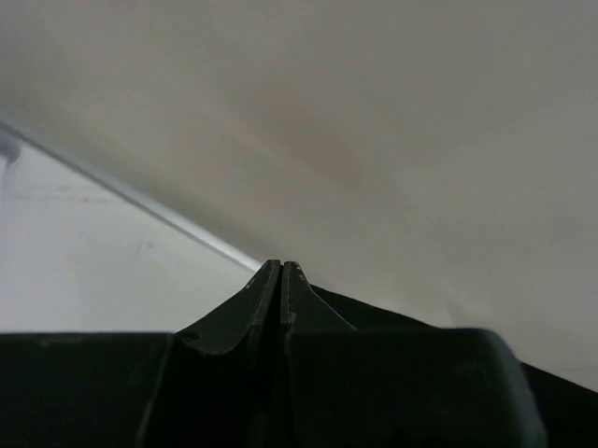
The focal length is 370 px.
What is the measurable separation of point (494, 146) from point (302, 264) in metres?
0.348

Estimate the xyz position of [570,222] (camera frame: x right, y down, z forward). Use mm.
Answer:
(338, -8, 437)

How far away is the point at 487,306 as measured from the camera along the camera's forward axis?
0.619 metres

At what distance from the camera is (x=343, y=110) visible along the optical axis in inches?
14.77

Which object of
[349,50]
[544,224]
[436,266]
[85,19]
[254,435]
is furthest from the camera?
[436,266]

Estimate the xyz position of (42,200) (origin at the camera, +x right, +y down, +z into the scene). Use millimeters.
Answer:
(-308, -36, 445)

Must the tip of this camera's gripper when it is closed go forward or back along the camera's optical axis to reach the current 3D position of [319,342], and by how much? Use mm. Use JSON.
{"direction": "back", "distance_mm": 116}

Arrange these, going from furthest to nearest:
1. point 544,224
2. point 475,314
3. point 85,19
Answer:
point 475,314, point 544,224, point 85,19

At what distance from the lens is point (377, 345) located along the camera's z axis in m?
0.033

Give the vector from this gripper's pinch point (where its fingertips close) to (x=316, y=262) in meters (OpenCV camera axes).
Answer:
(0.045, 0.039, 0.461)

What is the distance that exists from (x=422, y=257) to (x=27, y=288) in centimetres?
51.1

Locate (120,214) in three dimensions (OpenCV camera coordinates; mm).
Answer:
(-239, -21, 504)

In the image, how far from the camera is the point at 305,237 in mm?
559

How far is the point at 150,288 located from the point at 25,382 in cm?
49.5

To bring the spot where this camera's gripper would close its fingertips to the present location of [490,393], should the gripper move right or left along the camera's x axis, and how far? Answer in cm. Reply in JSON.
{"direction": "right", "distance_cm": 2.1}

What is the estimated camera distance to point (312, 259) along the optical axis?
0.601 metres

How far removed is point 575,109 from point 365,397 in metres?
0.414

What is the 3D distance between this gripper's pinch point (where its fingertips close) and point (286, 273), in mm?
23

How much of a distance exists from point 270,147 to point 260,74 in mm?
93

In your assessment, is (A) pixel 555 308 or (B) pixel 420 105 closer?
(B) pixel 420 105

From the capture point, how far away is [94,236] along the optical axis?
470 millimetres

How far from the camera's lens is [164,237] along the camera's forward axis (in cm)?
53.5

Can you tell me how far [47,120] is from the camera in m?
0.470

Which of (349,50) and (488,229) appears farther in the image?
(488,229)

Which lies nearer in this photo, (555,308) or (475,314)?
(555,308)

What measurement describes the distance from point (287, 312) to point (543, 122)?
0.373m

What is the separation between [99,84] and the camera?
40.8 cm
